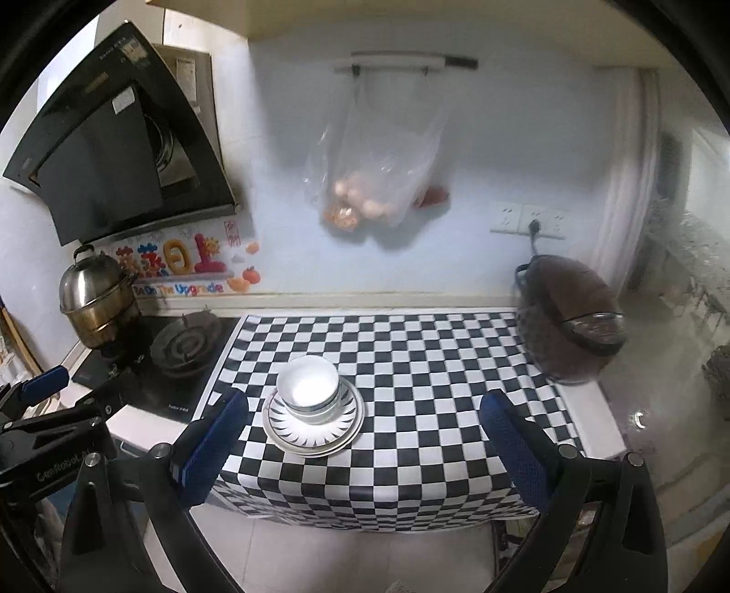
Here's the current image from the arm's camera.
Say the depth of pixel (418, 305). Answer in cm. Number only.
=> 87.6
Say the depth of pixel (258, 150). Answer in cm. Number only.
=> 61.8
Say the depth of pixel (503, 121). Answer in cm. Number only.
=> 52.1
Say the depth of pixel (343, 488). Answer in cm. Number only.
=> 44.4
Say the depth of pixel (424, 179). Answer in cm. Number only.
=> 56.8
Say the depth of pixel (505, 195). Answer in cm. Number only.
=> 64.6
Please determine how far apart pixel (258, 150) and pixel (503, 121) are. Answer in cm. Number only.
=> 63.6
